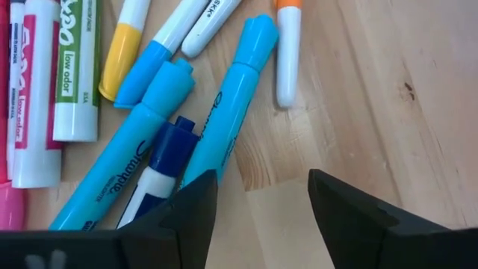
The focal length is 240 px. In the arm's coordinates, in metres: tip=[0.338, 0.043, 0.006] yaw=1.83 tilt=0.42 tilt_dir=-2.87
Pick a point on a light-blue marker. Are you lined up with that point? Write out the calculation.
Light-blue marker: at (214, 148)
Where the gripper would land: (260, 173)
Gap right in the image ≈ -0.022 m
Gap up in the image ≈ 0.013 m
Image right, in the arm's axes = (cos(yaw), sin(yaw)) = (cos(1.83), sin(1.83)) = (-0.256, 0.967)
Image up, in the arm's axes = (-sin(yaw), cos(yaw)) = (-0.967, -0.256)
Move = gap right × image right + gap up × image up = -0.022 × (-0.256, 0.967) + 0.013 × (-0.967, -0.256) = (-0.007, -0.025) m
Goal = tip + move = (0.338, 0.043) + (-0.007, -0.025) = (0.331, 0.018) m
Distance to move = √((-0.007)² + (-0.025)²) = 0.026 m
Lined up (within 0.02 m)? 0.026 ≥ 0.02, so no
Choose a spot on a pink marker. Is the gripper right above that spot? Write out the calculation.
Pink marker: at (37, 167)
Where the gripper would land: (260, 173)
Gap right in the image ≈ -0.103 m
Gap up in the image ≈ 0.005 m
Image right, in the arm's axes = (cos(yaw), sin(yaw)) = (cos(1.83), sin(1.83)) = (-0.256, 0.967)
Image up, in the arm's axes = (-sin(yaw), cos(yaw)) = (-0.967, -0.256)
Move = gap right × image right + gap up × image up = -0.103 × (-0.256, 0.967) + 0.005 × (-0.967, -0.256) = (0.022, -0.101) m
Goal = tip + move = (0.338, 0.043) + (0.022, -0.101) = (0.360, -0.058) m
Distance to move = √(0.022² + (-0.101)²) = 0.103 m
Lined up (within 0.02 m)? 0.103 ≥ 0.02, so no
